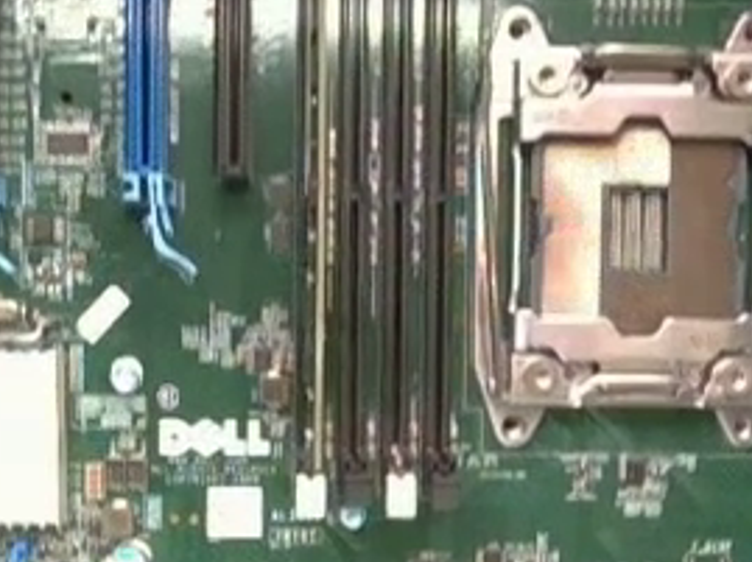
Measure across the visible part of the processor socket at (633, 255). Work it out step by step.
Real size: about 8.4 cm
Opposite edges: (632, 405), (636, 44)
Size in the image = sqrt((636 - 632)^2 + (405 - 44)^2) = 361 px
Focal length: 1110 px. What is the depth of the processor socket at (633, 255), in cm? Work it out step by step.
Distance = focal length * real size / size in the image = 1110 * 8.4 / 361 = 25.8 cm
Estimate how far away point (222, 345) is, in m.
0.264
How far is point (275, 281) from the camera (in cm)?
26.3
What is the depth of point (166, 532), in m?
0.266
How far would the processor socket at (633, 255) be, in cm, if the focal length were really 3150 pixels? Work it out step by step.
Distance = focal length * real size / size in the image = 3150 * 8.4 / 361 = 73.3 cm
